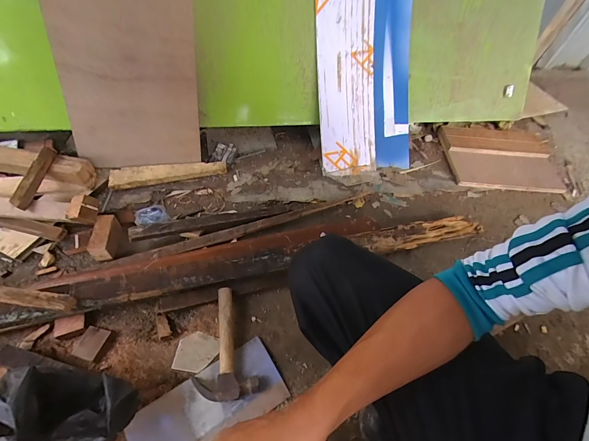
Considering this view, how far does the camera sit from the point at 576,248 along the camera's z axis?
0.241 meters

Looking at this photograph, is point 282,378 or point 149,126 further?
point 149,126

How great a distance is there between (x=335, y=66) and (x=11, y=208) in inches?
36.30

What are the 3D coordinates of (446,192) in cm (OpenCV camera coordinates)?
(50.4, -9.2, 96.8)

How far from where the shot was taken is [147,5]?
0.676m

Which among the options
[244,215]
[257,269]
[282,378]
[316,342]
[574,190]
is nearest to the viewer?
[316,342]

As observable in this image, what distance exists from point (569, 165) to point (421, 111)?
0.645 m

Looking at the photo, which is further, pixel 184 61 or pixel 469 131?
pixel 469 131

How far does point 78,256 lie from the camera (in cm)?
71.2

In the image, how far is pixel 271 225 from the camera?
31.23 inches

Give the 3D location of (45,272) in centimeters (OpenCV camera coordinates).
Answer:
(-57.7, 12.0, 67.8)

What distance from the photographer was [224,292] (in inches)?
25.50

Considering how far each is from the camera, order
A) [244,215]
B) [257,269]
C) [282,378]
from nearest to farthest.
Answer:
[282,378]
[257,269]
[244,215]

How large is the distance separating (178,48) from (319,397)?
0.806m

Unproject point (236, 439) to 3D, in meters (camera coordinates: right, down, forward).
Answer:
(-0.053, 0.200, 0.267)

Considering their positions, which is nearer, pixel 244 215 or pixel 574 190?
pixel 244 215

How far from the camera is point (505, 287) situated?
285 millimetres

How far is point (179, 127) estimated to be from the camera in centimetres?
83.3

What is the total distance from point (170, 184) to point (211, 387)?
552mm

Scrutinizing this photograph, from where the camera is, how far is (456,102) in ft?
3.463

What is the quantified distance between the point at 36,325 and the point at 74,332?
0.283 feet

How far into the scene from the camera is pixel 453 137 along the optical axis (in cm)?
109.5

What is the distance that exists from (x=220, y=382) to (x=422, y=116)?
3.462 feet
